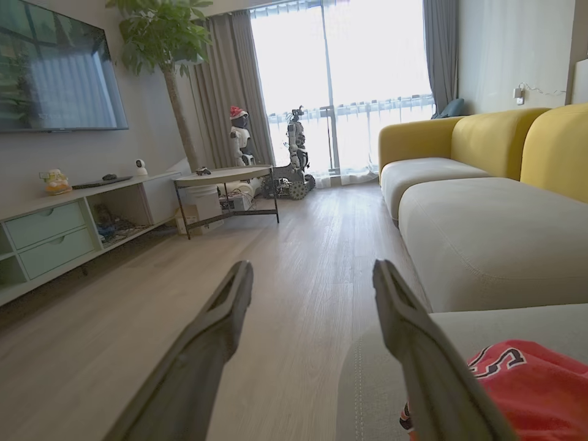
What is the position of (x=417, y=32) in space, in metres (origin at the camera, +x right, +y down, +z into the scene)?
(1.386, -2.119, 3.334)

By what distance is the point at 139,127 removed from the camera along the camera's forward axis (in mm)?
2738

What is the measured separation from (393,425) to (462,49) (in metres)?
3.79

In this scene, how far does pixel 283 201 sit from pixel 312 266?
1.75 metres

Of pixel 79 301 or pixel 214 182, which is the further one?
pixel 214 182

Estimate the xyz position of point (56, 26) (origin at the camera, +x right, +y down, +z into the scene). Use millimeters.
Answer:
(-1562, -1282, 2027)

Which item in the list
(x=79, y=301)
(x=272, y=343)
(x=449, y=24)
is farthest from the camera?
(x=449, y=24)

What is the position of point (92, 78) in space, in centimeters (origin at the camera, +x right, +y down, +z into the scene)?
(-146.1, -103.6, 226.2)

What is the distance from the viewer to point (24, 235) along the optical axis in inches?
58.62

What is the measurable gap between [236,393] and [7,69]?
213.3cm

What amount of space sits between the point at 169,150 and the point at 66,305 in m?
1.86

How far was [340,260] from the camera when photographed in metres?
1.61

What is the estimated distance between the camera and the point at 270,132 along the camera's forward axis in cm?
388.3

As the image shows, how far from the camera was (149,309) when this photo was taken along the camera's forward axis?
1.41 meters

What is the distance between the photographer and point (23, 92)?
1.79 metres

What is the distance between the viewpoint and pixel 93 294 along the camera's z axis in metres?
1.68

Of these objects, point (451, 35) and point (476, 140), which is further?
point (451, 35)

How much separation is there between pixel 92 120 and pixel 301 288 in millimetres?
1984

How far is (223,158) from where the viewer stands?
3.83m

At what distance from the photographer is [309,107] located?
3.79m

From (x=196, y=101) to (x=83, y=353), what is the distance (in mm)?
3146

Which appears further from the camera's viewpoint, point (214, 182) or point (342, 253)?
point (214, 182)

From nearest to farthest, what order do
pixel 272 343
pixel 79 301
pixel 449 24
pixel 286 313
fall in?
pixel 272 343
pixel 286 313
pixel 79 301
pixel 449 24
